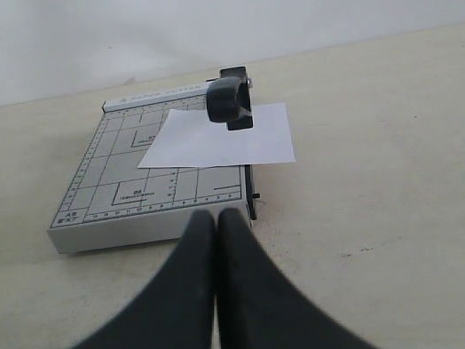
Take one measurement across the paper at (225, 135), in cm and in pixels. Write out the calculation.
Real size ≈ 14.6 cm
Opposite edges: (154, 140), (289, 132)
Size in the image = √((289 − 154)² + (140 − 132)²) = 135 px
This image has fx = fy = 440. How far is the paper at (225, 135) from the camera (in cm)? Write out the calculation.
Depth = focal length × real size ÷ size in the image = 440 × 14.6 ÷ 135 = 47.6 cm
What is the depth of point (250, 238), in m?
0.098
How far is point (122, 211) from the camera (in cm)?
38.4
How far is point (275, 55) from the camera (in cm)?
68.2
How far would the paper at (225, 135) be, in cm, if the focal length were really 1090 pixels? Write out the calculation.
Depth = focal length × real size ÷ size in the image = 1090 × 14.6 ÷ 135 = 117.9 cm
